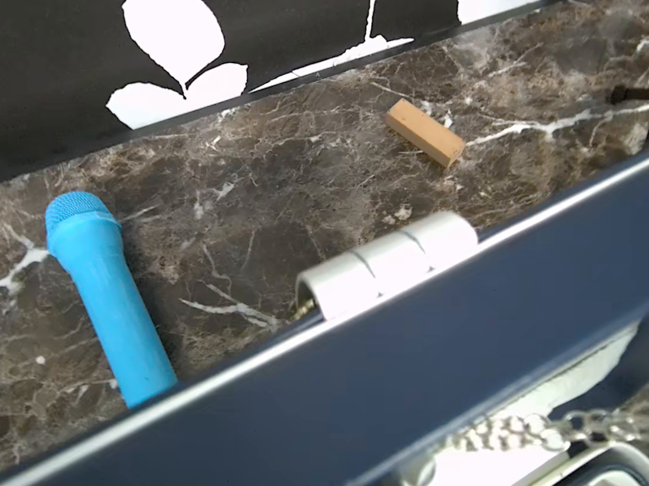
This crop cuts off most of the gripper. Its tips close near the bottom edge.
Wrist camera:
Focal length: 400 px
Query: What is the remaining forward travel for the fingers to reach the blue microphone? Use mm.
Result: 199 millimeters
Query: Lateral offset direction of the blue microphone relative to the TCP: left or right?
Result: Left
